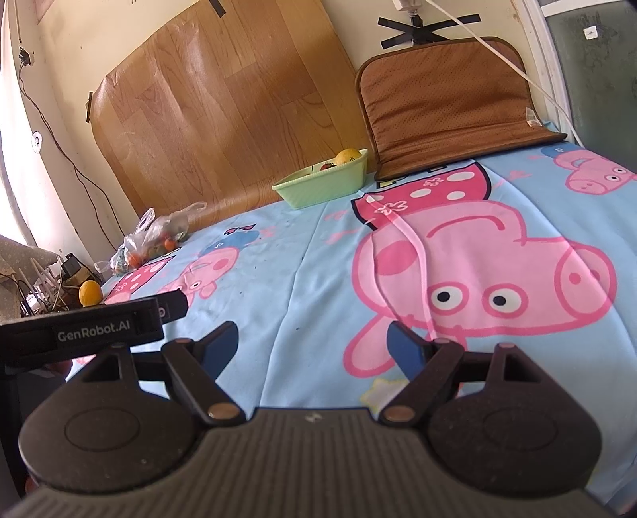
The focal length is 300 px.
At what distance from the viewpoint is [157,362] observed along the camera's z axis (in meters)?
0.08

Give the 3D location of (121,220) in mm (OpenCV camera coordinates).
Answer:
(-653, -122, 860)

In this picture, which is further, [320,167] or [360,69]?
[320,167]

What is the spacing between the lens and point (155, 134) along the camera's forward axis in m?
0.67

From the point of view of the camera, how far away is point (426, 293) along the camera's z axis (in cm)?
20.7

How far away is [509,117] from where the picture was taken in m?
0.46

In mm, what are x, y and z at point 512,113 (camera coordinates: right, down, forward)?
(414, -296, 459)

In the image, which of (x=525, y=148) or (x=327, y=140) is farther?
(x=327, y=140)

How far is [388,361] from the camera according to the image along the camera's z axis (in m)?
0.17

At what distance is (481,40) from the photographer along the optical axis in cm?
31.9

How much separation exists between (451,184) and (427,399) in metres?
0.35

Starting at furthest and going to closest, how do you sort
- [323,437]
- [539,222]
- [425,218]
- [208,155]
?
[208,155], [425,218], [539,222], [323,437]

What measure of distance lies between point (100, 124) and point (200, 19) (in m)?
0.45

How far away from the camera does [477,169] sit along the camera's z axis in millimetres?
357

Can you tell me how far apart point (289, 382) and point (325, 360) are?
30mm

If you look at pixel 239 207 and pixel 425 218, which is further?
pixel 239 207

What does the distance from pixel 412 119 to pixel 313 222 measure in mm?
322

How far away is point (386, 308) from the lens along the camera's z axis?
0.22m

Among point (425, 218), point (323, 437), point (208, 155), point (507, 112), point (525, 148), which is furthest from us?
point (208, 155)

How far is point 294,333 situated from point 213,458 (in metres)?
0.19

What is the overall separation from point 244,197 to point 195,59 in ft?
1.23

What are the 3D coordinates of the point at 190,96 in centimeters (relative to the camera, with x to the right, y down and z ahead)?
(-29.1, -38.4, 59.4)

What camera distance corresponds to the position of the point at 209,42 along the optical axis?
20.26 inches
